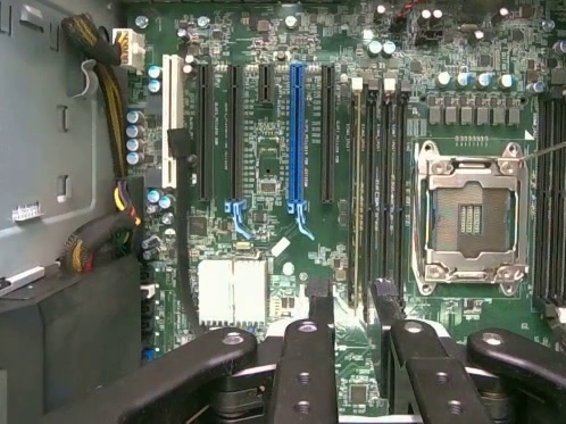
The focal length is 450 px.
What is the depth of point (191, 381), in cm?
8.6
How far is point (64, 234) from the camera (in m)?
0.243
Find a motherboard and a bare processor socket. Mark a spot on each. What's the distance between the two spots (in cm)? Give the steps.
Motherboard: pixel (259, 163), depth ≈ 30.0 cm
Bare processor socket: pixel (468, 213), depth ≈ 29.6 cm
Difference in the image plane ≈ 14.3 cm
Depth difference = 30.0 − 29.6 = 0.4 cm
Total distance = √(difference in the image plane² + depth difference²) = √(14.3² + 0.4²) = 14.3 cm
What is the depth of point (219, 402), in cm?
9.2
